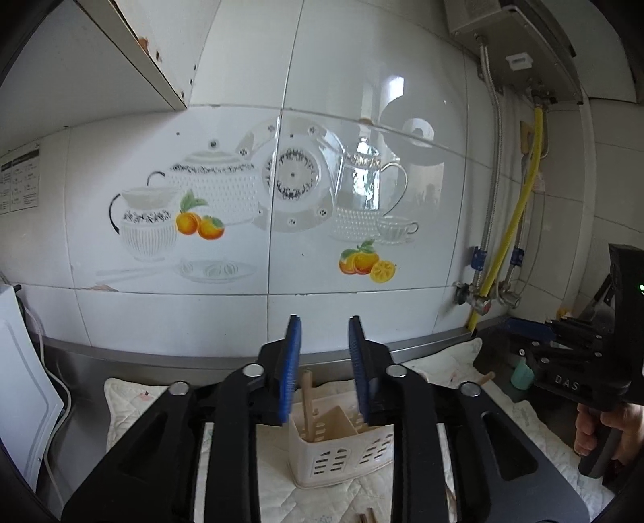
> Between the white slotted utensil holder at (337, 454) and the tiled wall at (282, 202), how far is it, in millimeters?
~316 mm
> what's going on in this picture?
two black gripper arms with blue tips reach toward a white slotted holder on a quilted cloth, in front of a tiled wall decorated with fruit and crockery, while a hand holds a black device on the right.
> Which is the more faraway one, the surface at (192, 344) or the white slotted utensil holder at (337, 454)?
The surface at (192, 344)
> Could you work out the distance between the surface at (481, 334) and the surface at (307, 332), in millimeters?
~444 mm
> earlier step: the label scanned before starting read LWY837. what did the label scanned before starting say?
LWY837
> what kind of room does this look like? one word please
kitchen
